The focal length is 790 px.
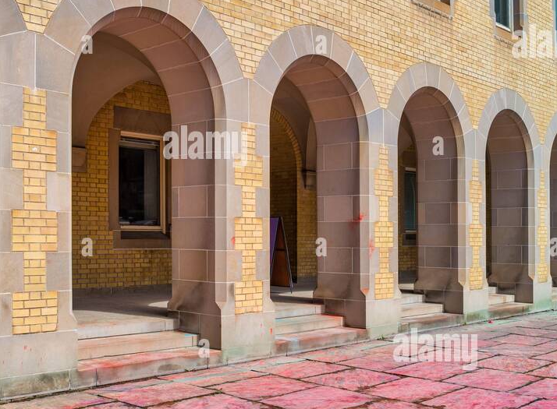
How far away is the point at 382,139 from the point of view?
10.9 m

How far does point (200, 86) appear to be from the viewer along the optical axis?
847 cm

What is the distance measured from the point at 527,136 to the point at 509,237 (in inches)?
74.2

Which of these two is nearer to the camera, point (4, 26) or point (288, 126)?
point (4, 26)

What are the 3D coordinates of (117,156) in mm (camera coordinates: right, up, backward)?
(-2587, 763, -12429)

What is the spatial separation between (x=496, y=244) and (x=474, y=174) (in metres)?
2.78

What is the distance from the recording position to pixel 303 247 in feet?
54.1

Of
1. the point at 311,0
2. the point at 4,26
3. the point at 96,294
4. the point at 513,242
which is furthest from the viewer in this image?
the point at 513,242

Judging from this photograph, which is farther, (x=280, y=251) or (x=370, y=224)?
(x=280, y=251)

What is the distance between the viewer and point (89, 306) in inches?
385

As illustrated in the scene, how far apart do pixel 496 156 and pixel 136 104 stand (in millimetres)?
6944

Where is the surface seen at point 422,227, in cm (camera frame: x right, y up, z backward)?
(233, -38, -1309)

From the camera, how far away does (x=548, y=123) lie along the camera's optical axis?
1552 centimetres

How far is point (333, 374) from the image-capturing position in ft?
26.3

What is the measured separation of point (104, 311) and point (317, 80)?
13.3 ft

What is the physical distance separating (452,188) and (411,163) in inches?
303

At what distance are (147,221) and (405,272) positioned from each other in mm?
8457

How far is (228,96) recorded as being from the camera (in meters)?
8.46

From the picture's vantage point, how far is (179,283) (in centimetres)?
872

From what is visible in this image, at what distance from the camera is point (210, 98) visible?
8455mm

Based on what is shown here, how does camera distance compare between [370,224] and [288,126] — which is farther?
[288,126]

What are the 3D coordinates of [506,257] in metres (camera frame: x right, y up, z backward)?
(4.21, -0.98, -15.07)

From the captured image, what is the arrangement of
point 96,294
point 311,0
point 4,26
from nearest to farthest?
point 4,26, point 311,0, point 96,294
